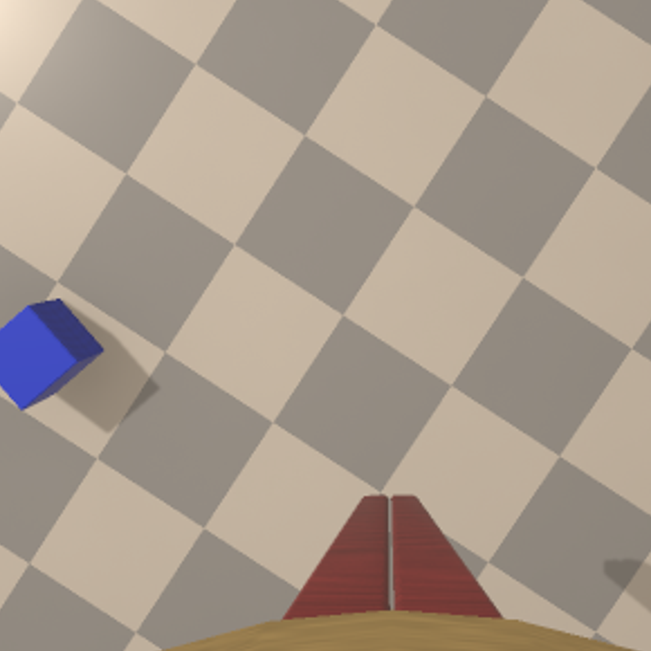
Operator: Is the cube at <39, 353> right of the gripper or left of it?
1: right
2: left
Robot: 2
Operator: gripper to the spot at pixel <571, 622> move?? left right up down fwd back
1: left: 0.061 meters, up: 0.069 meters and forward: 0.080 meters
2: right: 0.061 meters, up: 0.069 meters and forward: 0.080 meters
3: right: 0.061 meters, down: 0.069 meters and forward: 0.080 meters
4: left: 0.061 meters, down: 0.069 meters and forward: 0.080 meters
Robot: 3
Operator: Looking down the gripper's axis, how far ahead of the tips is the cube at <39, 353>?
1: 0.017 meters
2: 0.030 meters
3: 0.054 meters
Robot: 3
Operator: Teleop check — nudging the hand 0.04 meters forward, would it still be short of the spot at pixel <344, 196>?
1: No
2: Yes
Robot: 2
